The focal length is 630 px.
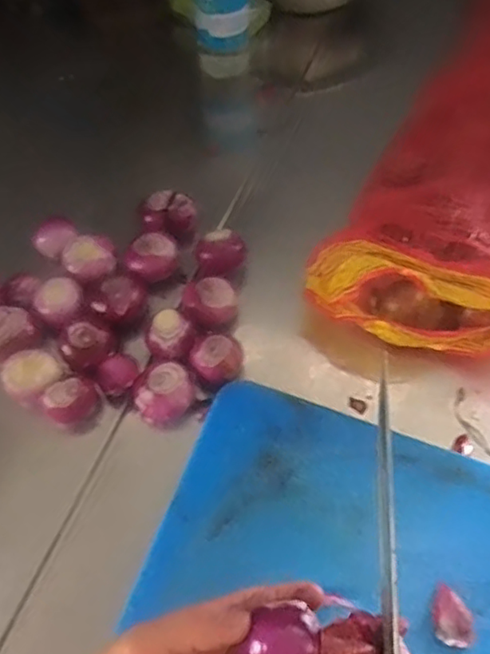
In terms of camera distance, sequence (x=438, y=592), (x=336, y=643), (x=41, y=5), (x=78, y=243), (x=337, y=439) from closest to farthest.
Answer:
(x=336, y=643) < (x=438, y=592) < (x=337, y=439) < (x=78, y=243) < (x=41, y=5)

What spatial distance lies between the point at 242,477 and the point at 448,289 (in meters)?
0.24

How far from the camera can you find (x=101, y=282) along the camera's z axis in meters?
0.61

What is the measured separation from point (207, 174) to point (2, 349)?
1.155 feet

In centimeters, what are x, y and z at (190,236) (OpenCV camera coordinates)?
(-5.7, -9.4, 65.2)

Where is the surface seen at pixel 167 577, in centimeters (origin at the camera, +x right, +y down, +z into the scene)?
(-6.0, 19.3, 50.1)

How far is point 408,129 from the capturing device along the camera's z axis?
0.66 metres

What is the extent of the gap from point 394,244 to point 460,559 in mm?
265

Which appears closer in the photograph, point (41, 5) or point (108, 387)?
point (108, 387)

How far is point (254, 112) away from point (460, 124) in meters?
0.25

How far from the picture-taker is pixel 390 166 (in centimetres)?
66.1

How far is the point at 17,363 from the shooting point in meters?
0.56

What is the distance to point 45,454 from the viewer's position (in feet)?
1.93

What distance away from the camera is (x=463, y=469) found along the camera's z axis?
0.54 m

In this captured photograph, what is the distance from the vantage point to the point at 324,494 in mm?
529

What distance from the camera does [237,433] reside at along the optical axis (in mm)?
545

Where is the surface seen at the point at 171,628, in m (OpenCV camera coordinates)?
(-0.041, 0.168, 0.364)

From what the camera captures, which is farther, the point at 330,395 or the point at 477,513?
the point at 330,395

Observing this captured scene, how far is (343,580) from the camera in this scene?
1.633 feet

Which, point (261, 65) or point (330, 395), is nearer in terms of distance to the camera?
point (330, 395)

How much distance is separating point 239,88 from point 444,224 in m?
0.37

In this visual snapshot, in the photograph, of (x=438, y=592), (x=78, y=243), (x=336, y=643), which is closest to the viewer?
(x=336, y=643)

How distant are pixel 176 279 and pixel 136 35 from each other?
371mm
